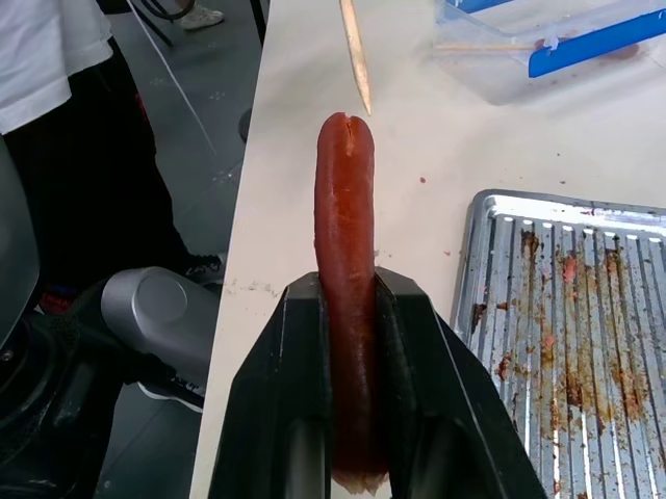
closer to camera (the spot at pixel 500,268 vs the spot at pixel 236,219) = The spot at pixel 500,268
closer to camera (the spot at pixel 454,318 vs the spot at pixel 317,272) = The spot at pixel 317,272
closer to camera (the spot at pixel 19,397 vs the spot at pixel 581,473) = The spot at pixel 581,473
